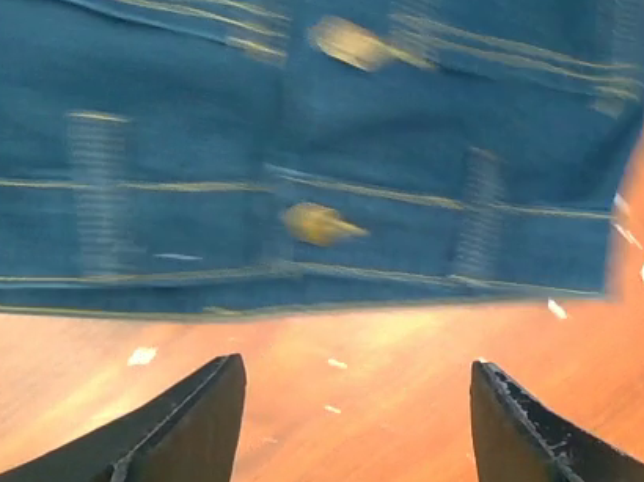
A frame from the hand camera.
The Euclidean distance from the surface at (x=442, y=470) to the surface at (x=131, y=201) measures 20 centimetres.
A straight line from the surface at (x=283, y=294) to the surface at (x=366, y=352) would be 5 centimetres long.
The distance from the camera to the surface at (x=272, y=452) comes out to 29 centimetres.
